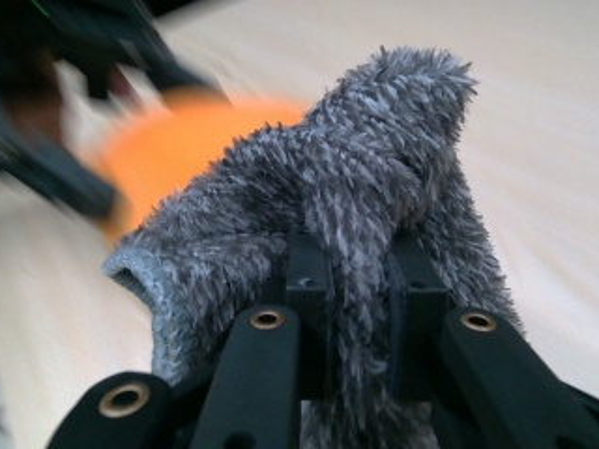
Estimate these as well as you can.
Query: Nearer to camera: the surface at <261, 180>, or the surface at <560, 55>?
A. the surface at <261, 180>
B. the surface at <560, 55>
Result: A
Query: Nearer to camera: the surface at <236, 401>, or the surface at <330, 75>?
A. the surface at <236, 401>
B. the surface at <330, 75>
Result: A
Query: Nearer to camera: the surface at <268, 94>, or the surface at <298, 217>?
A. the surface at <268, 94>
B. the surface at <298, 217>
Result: B
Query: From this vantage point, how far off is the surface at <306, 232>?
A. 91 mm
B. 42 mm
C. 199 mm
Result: A
